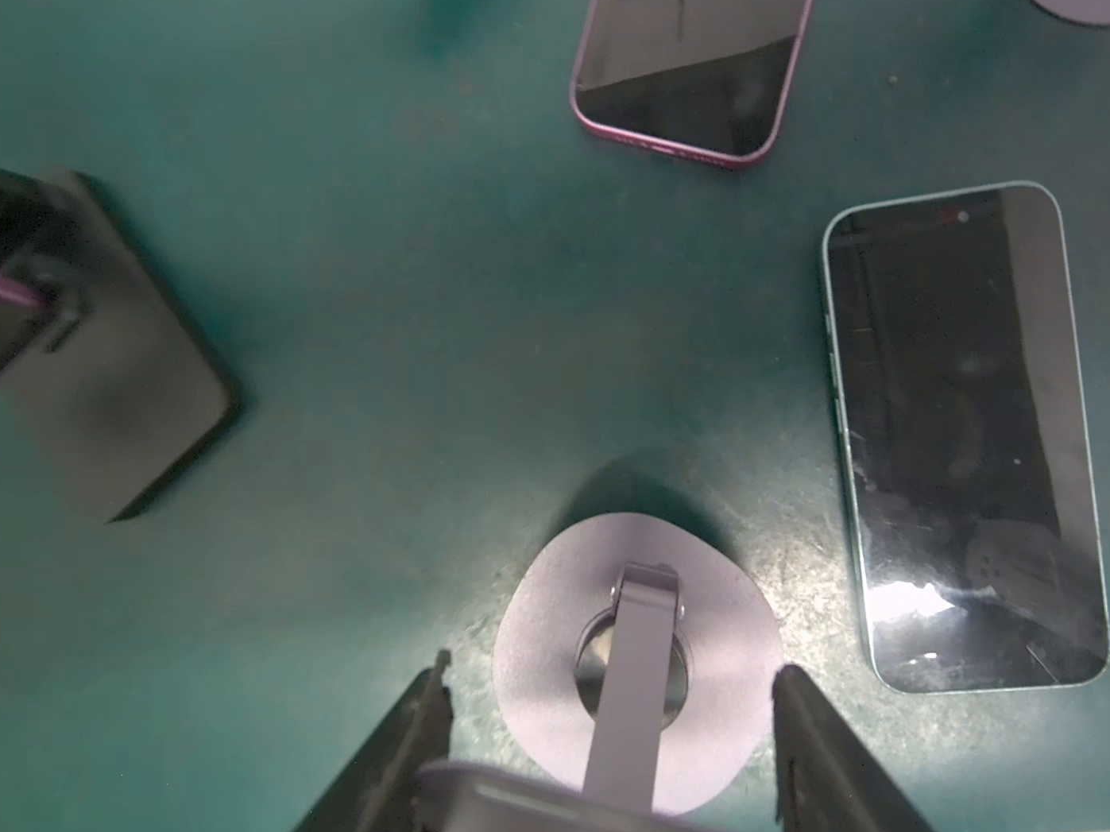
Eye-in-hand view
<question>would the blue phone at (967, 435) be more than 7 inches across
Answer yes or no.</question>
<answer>no</answer>
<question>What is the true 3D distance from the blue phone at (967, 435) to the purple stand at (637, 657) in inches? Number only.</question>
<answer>4.8</answer>
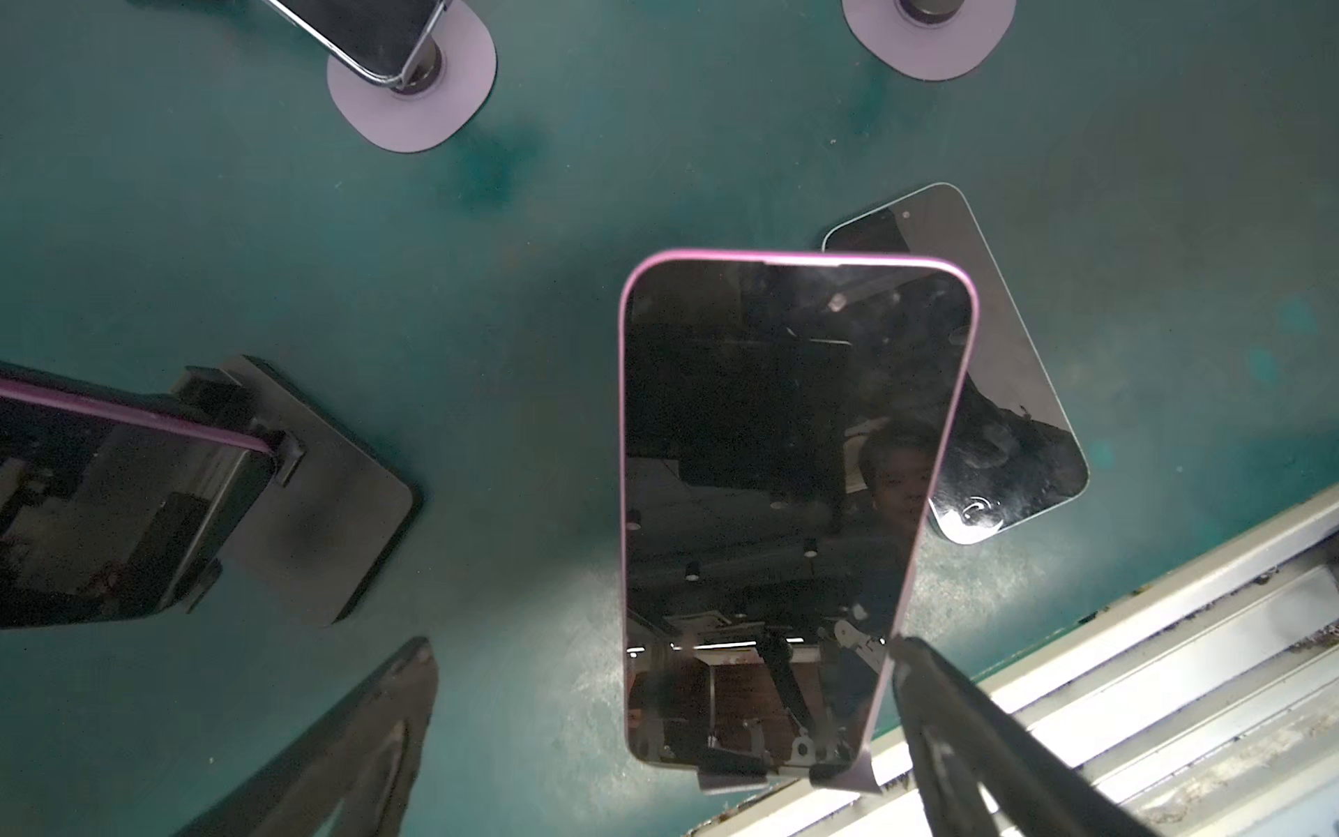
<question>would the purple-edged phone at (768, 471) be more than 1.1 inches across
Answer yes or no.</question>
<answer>yes</answer>
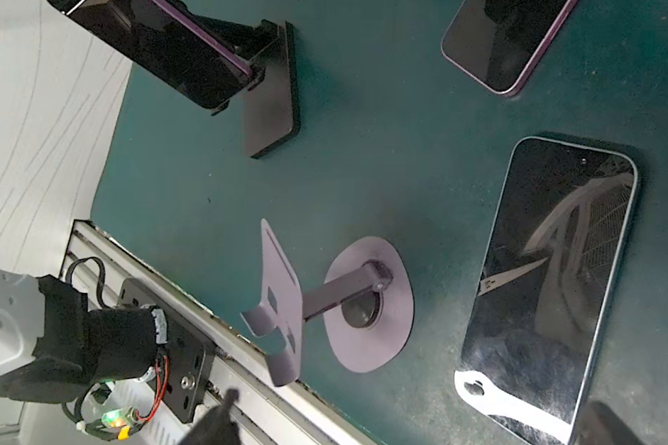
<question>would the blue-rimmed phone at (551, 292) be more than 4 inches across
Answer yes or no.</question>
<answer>no</answer>
